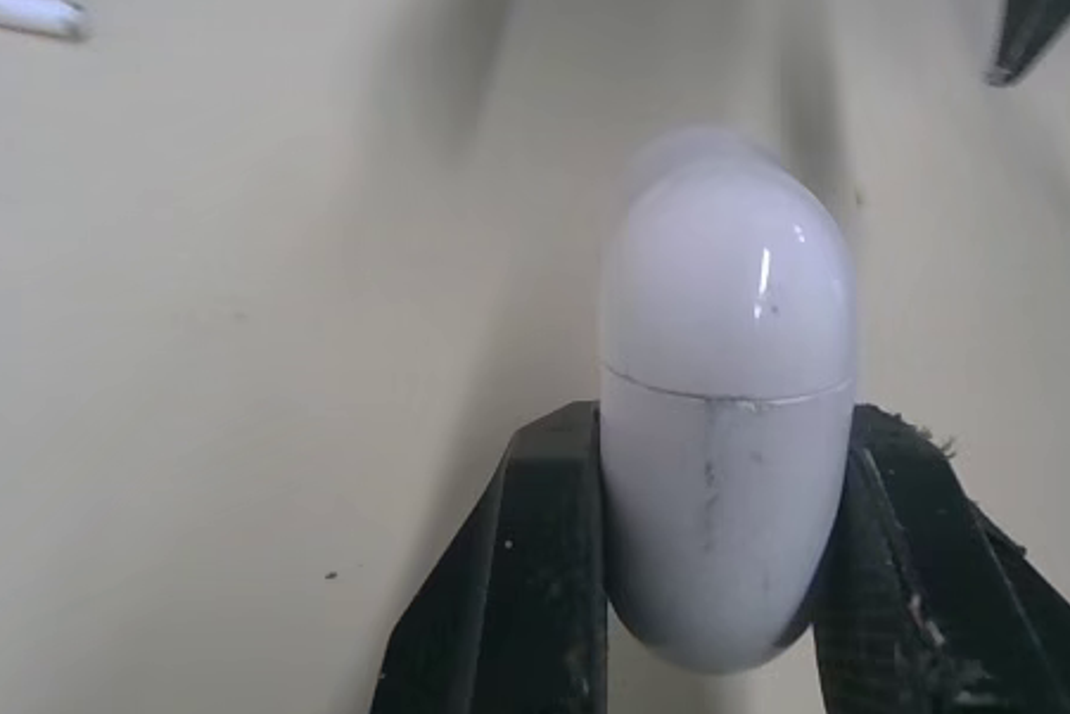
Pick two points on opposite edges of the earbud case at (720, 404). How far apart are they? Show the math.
Real span ≈ 2.0 cm
Edges: (601, 404), (852, 404)
Apparent span = 852 - 601 = 251 px
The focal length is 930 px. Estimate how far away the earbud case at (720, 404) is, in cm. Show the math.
Distance from the camera = focal length · real span / apparent span = 930 · 2.0 / 251 = 7.4 cm
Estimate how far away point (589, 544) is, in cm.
6.8
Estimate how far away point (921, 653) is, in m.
0.062
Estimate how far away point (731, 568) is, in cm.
7.1
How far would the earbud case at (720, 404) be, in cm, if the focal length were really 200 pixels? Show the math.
Distance from the camera = focal length · real span / apparent span = 200 · 2.0 / 251 = 1.6 cm
